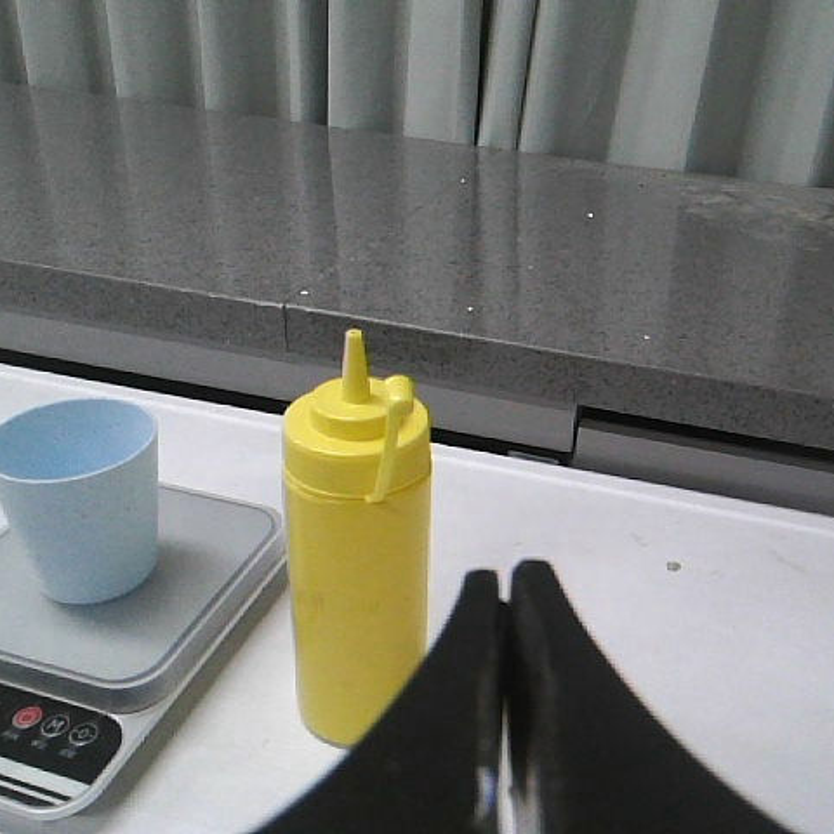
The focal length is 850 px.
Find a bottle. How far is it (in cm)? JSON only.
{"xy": [357, 433], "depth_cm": 33.6}
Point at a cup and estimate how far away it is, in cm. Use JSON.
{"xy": [92, 494], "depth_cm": 38.6}
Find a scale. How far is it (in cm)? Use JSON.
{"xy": [66, 687], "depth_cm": 39.0}
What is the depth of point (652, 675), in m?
0.462
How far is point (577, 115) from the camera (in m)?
1.167
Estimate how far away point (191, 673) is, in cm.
41.7
